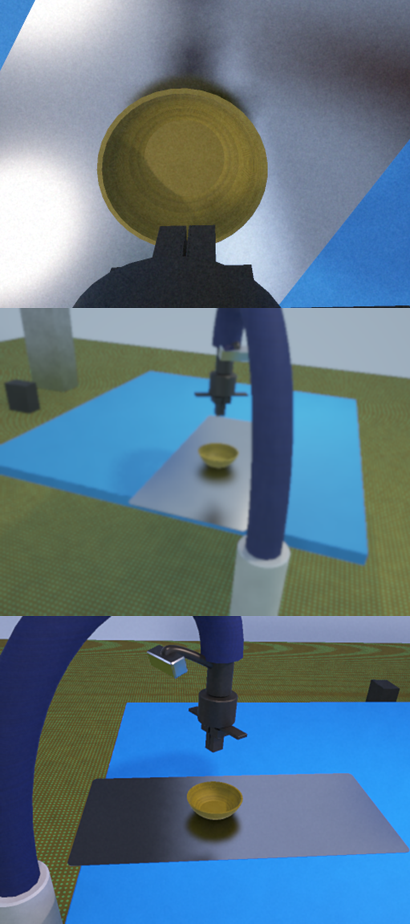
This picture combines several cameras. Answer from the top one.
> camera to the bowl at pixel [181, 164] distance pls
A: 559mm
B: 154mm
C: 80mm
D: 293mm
D
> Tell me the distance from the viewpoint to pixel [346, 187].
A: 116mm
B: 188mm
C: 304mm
C
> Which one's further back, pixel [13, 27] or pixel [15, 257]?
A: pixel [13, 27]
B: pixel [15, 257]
B
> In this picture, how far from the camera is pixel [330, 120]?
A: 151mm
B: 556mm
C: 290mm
C
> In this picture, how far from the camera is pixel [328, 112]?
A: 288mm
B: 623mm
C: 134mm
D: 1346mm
A
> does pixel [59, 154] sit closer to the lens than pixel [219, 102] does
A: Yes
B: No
B
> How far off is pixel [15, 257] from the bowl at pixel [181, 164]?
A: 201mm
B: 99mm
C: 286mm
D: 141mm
D
